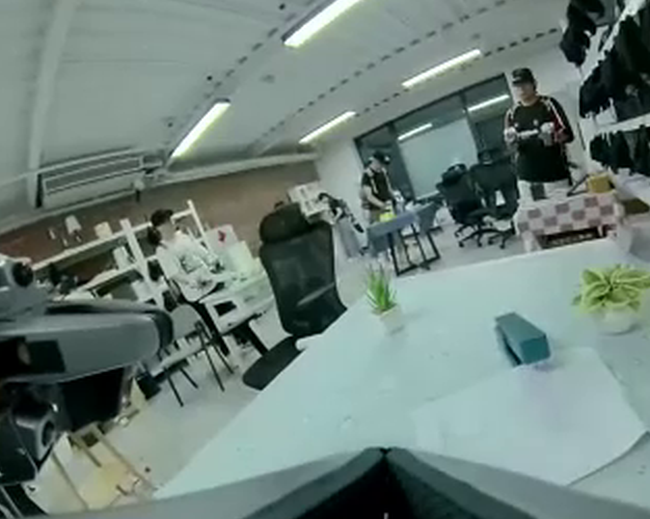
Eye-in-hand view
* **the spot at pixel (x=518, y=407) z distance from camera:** 25.3 cm.
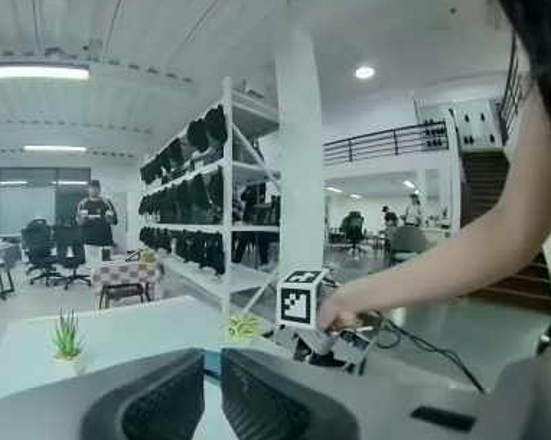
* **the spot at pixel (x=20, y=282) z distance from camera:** 191.2 cm.
